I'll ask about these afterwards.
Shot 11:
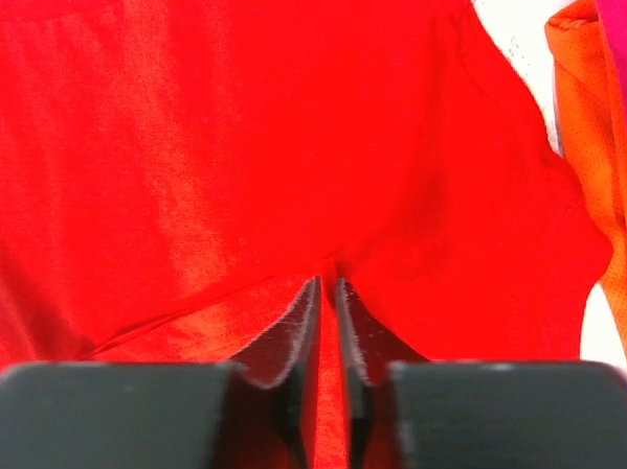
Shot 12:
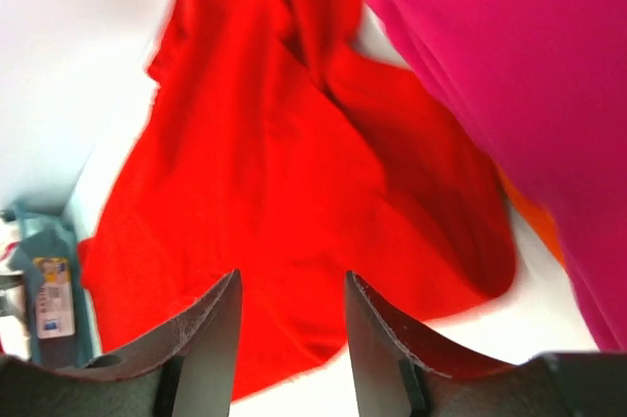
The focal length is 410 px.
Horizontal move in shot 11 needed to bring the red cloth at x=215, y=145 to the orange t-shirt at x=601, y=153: right.
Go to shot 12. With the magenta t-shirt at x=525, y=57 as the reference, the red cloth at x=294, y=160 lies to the left in the picture.
